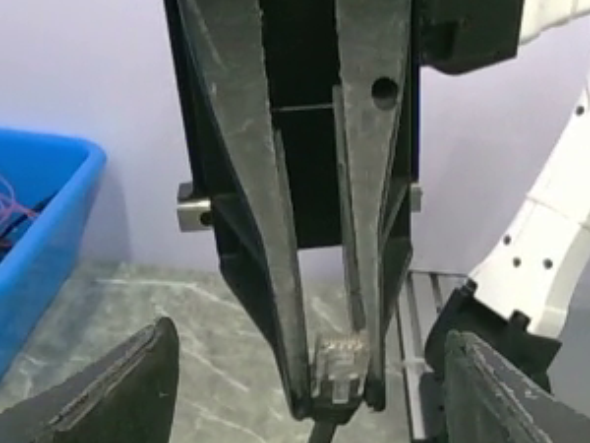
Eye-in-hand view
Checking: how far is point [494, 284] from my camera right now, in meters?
0.53

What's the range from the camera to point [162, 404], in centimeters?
14

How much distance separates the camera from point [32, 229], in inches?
25

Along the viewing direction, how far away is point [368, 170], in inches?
8

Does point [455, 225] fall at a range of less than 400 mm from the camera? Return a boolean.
false

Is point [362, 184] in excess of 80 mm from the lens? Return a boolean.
true

